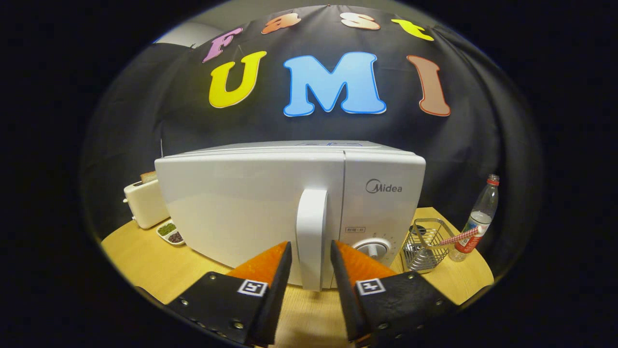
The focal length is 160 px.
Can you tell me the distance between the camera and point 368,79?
404mm

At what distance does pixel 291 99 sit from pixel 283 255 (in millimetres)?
547

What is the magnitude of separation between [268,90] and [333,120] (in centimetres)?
28.6

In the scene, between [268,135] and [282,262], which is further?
[268,135]

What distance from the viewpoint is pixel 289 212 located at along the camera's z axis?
14.0 centimetres

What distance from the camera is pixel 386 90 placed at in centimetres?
40.2

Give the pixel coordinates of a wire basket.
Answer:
(427,244)

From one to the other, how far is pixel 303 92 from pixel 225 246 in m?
0.552

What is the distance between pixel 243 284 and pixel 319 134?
1.669 feet

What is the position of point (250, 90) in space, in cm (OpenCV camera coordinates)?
(-25.1, -41.2, 49.7)

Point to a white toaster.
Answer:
(144, 203)

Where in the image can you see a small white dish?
(172, 233)

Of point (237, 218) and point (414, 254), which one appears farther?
point (414, 254)

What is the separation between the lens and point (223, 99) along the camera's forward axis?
52.0 centimetres

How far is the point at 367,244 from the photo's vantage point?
136 mm

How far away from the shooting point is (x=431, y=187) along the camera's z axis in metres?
0.442

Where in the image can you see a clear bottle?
(477, 220)

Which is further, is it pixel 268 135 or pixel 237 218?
pixel 268 135

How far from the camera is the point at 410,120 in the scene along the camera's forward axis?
414 mm

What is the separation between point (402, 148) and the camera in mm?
449

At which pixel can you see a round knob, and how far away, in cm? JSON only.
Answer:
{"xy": [371, 247], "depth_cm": 13.3}

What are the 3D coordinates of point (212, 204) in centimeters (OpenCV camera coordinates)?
(-11.8, 3.2, 15.7)

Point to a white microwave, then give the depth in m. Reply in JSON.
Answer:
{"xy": [250, 203], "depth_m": 0.145}
